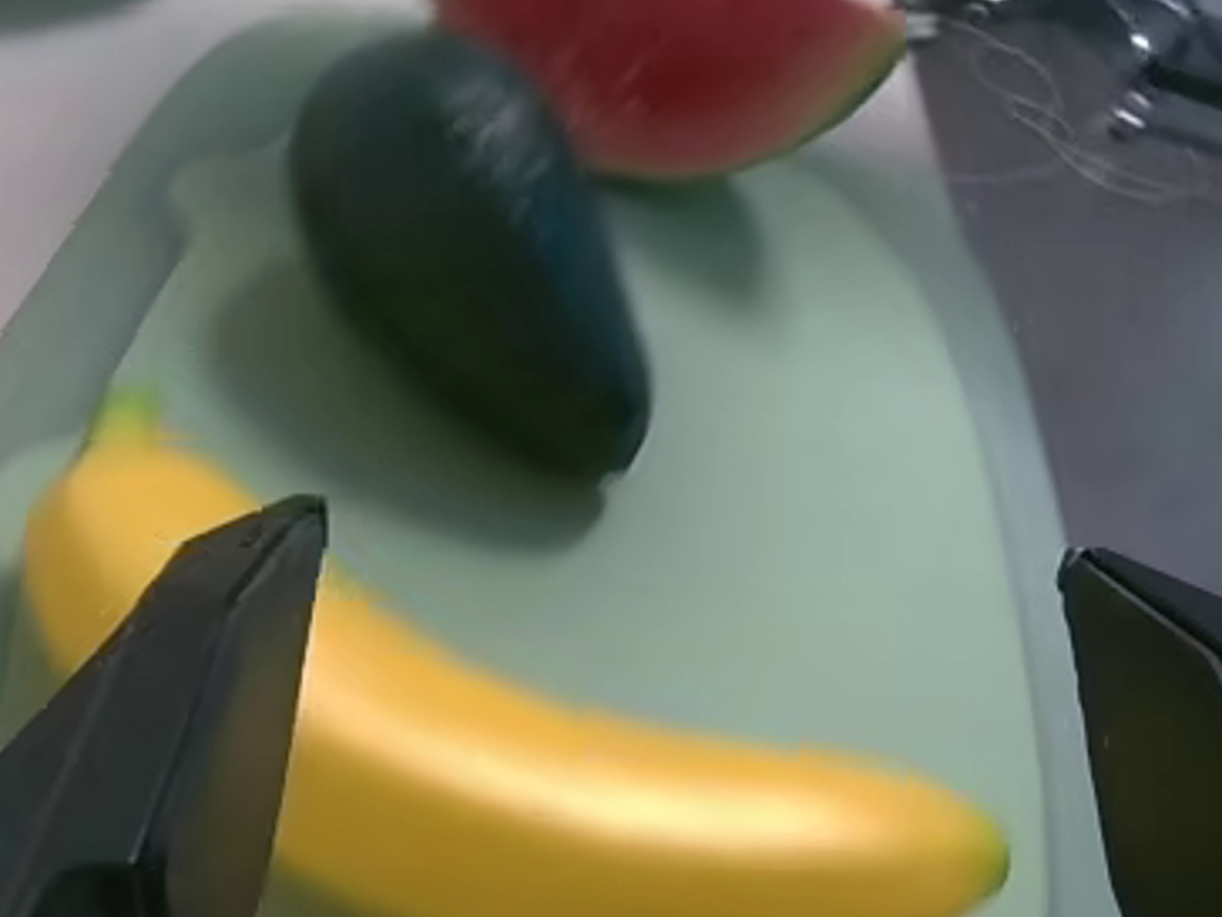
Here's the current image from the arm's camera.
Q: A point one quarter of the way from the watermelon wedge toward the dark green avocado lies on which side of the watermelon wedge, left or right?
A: left
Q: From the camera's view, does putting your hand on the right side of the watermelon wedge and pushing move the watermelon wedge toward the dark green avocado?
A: yes
